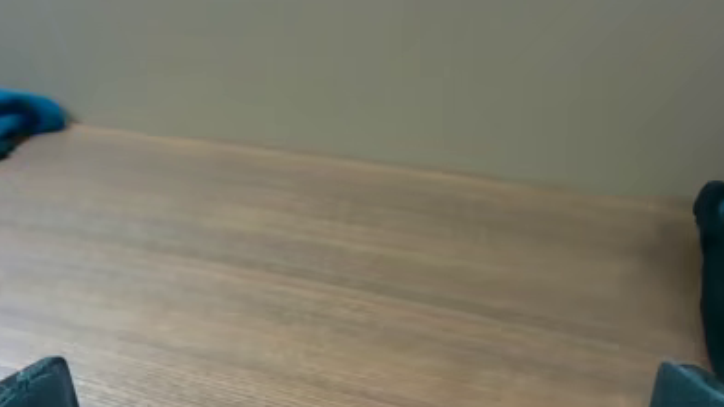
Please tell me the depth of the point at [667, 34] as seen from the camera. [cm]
51.7 cm
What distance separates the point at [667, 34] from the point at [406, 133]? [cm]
26.6 cm
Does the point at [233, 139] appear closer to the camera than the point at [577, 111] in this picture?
no
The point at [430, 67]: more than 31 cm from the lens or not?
yes
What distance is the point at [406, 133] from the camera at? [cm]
63.4 cm
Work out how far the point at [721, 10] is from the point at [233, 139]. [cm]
50.9 cm
